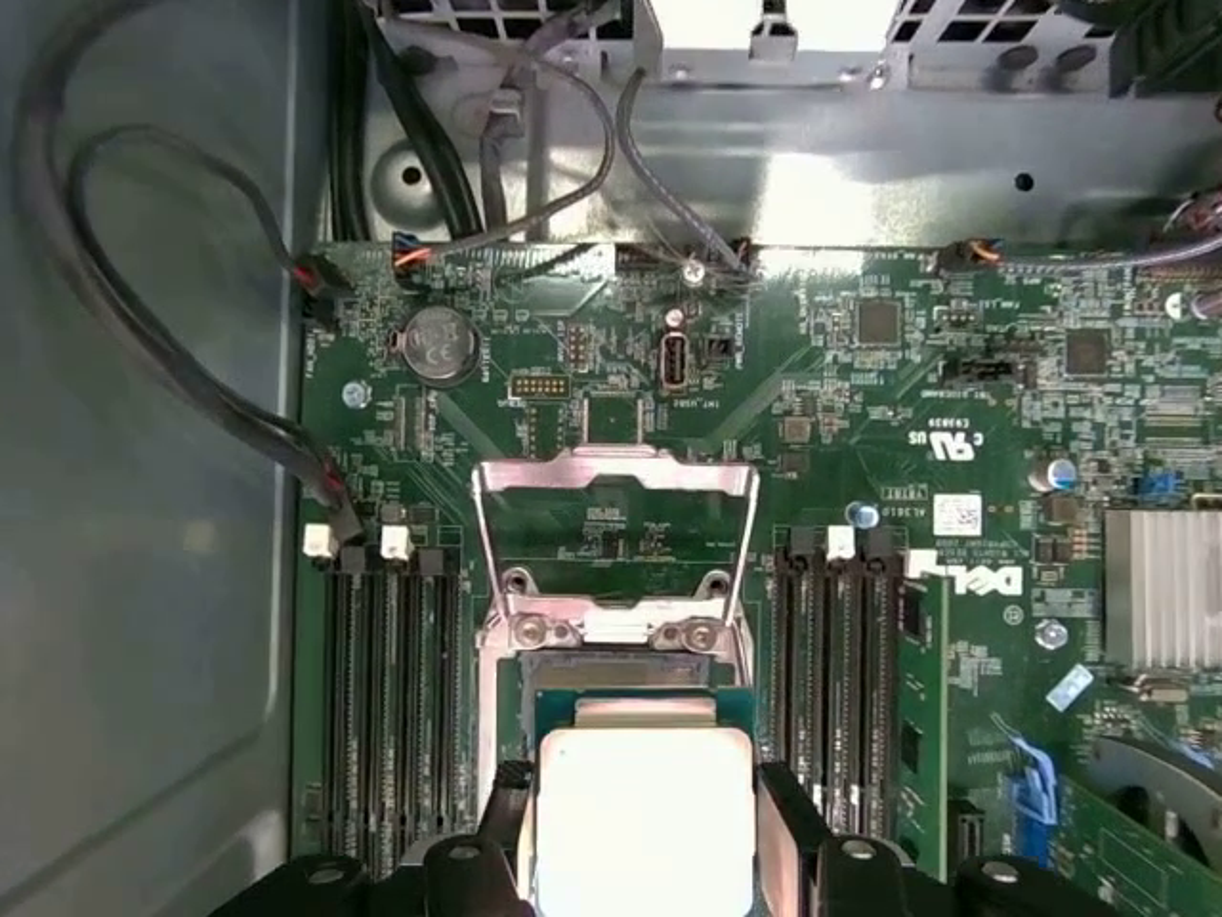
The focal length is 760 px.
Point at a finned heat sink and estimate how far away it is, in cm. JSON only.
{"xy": [1161, 587], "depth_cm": 19.6}
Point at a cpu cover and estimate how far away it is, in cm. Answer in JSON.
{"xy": [613, 469], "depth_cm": 16.2}
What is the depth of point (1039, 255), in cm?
21.2
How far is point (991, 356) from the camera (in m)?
0.210
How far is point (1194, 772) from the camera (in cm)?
15.8
